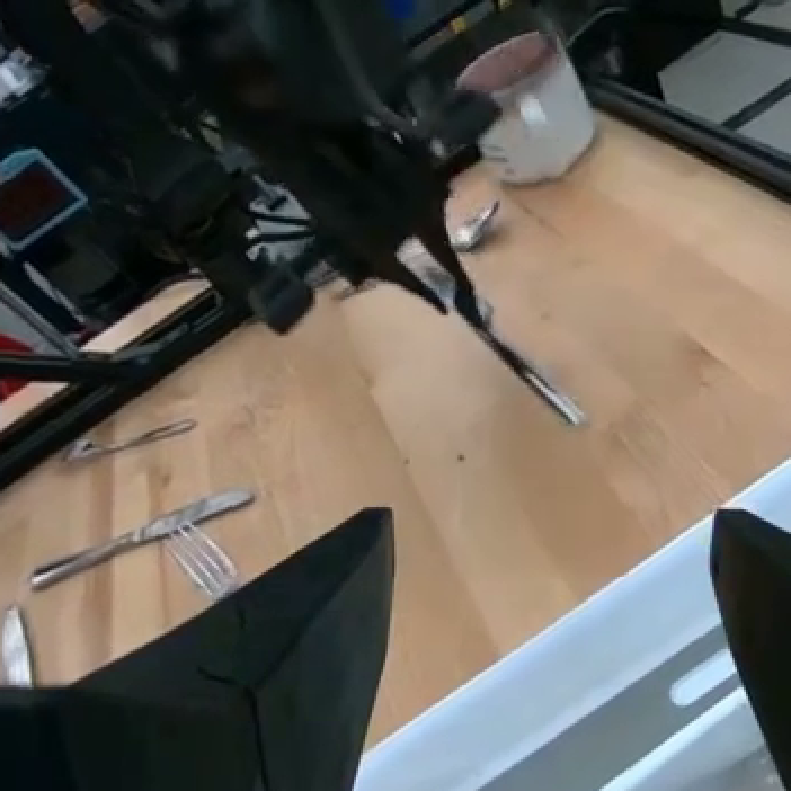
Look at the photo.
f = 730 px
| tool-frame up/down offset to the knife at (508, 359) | down 8.4 centimeters |
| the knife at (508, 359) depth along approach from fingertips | 37.2 centimeters |
